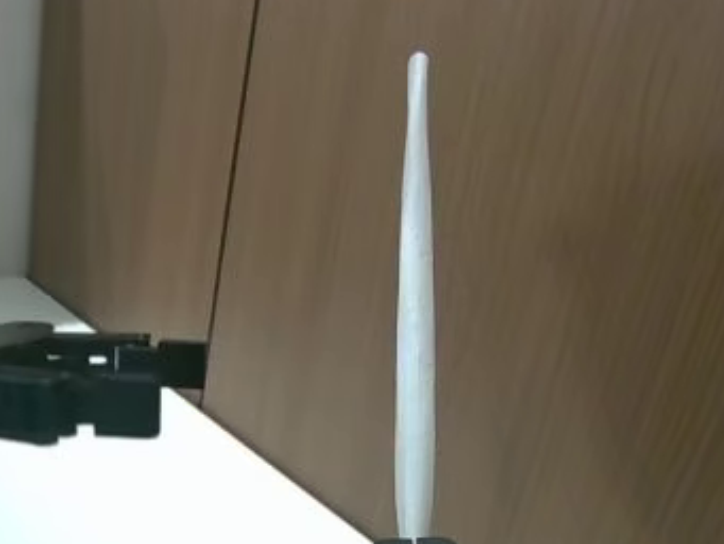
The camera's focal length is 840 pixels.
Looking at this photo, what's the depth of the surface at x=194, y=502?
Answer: 0.598 m
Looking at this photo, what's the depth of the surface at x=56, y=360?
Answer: 0.301 m
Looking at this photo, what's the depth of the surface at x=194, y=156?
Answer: 0.721 m
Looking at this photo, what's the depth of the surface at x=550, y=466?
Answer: 0.485 m
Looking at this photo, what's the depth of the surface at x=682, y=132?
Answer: 0.422 m
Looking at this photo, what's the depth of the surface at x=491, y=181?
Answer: 0.506 m
